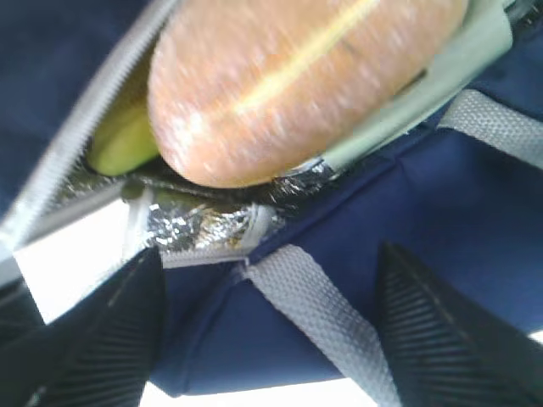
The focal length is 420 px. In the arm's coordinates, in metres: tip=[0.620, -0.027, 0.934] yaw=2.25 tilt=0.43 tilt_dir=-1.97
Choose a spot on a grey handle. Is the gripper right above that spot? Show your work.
Grey handle: at (313, 315)
Where the gripper would land: (269, 275)
Error right in the picture: about 0.014 m
Error up in the picture: about -0.008 m
Picture right, in the arm's axes = (cos(yaw), sin(yaw)) = (cos(2.25), sin(2.25)) = (-0.628, 0.778)
Picture up, in the arm's axes = (-sin(yaw), cos(yaw)) = (-0.778, -0.628)
Move = error right * picture right + error up * picture up = 0.014 * (-0.628, 0.778) + (-0.008) * (-0.778, -0.628) = (-0.003, 0.016) m
Goal = tip + move = (0.620, -0.027) + (-0.003, 0.016) = (0.617, -0.011) m
Distance to move = sqrt((-0.003)^2 + 0.016^2) = 0.016 m
Lined up (within 0.02 m)? 0.016 < 0.02, so yes
